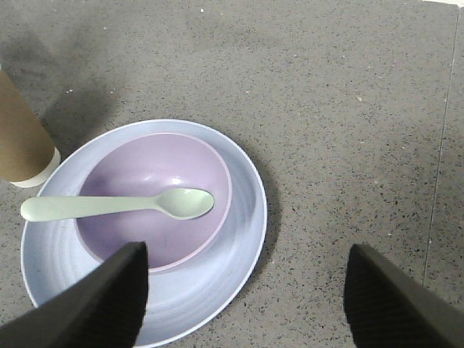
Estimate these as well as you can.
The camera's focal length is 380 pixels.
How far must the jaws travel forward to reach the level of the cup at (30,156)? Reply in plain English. Only counting the approach direction, the cup at (30,156) is forward of the fingertip plane by 276 mm.
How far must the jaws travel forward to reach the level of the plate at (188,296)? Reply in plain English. Only counting the approach direction, the plate at (188,296) is forward of the fingertip plane by 173 mm.
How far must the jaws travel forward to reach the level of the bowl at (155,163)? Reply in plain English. Only counting the approach direction, the bowl at (155,163) is forward of the fingertip plane by 265 mm.
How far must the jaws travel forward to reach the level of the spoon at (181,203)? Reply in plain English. Only counting the approach direction, the spoon at (181,203) is forward of the fingertip plane by 230 mm.
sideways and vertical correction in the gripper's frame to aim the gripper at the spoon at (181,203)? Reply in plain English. The in-plane displacement from the gripper axis to the spoon at (181,203) amounts to 62 mm left and 84 mm down.
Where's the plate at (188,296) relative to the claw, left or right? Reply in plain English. Relative to my fingers, the plate at (188,296) is on my left.
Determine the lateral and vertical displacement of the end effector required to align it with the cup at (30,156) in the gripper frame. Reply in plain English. The sideways and vertical offset from the gripper's axis to the cup at (30,156) is 220 mm left and 53 mm down.
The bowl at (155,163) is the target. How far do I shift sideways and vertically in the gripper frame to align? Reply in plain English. The in-plane displacement from the gripper axis to the bowl at (155,163) amounts to 92 mm left and 57 mm down.
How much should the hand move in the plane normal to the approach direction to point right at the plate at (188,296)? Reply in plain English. To line the gripper up with the plate at (188,296) in its own frame, it should move 51 mm left and 146 mm down.
